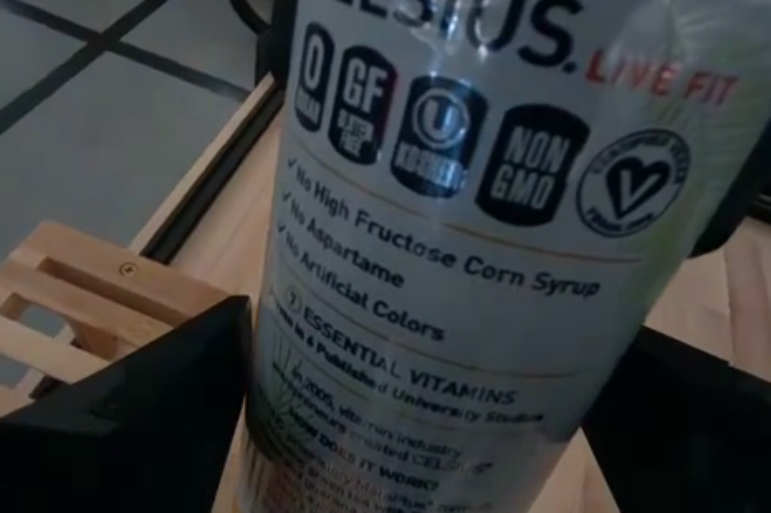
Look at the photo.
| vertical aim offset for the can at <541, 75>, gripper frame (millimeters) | 52 up |
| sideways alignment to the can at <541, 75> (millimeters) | 7 to the right |
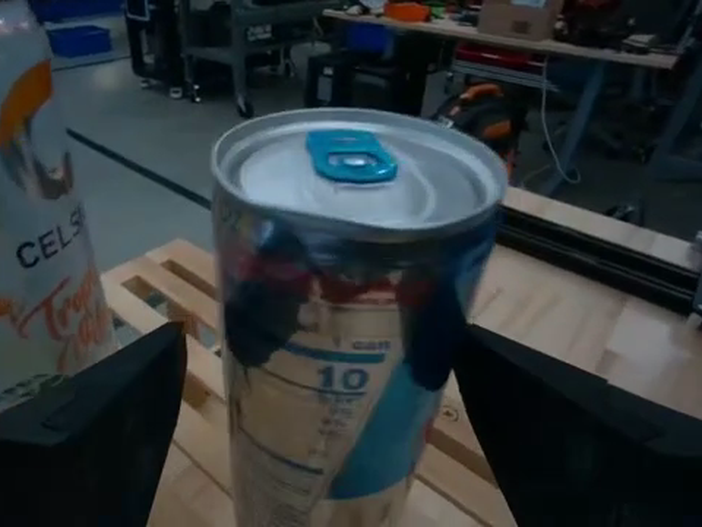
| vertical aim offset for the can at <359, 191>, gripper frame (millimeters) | 41 up |
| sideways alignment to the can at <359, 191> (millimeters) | 1 to the right |
